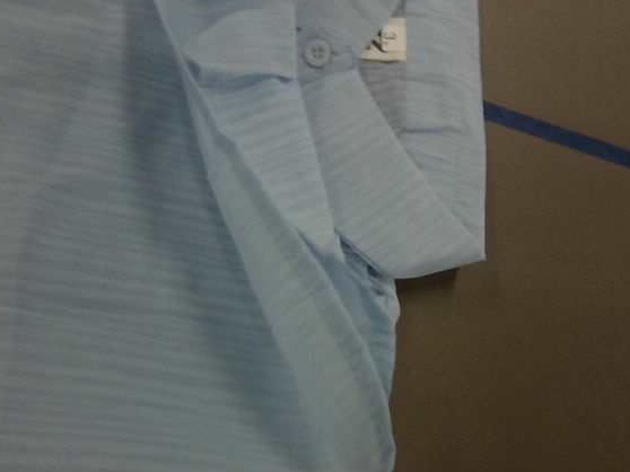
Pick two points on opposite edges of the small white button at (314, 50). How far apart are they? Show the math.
True size ≈ 1.2 cm
Endpoints: (307, 43), (326, 62)
Size in pixels = √((326 - 307)² + (62 - 43)²) = 27 px
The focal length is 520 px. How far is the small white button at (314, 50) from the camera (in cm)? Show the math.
Depth = focal length · true size / size in pixels = 520 · 1.2 / 27 = 23.1 cm
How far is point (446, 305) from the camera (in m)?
0.226
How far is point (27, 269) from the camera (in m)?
0.186
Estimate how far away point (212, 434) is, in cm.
18.9
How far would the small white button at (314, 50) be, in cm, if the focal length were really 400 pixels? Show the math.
Depth = focal length · true size / size in pixels = 400 · 1.2 / 27 = 17.8 cm
